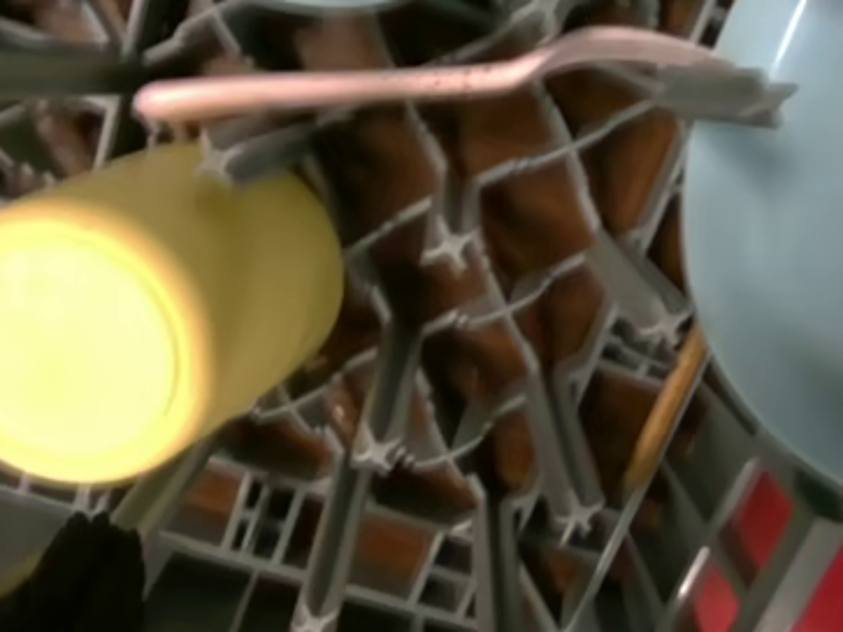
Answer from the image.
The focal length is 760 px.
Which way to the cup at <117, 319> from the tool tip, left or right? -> left
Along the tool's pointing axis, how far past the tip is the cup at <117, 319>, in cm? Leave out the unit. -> 5.0
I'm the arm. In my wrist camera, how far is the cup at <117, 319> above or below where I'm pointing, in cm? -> up 0.9
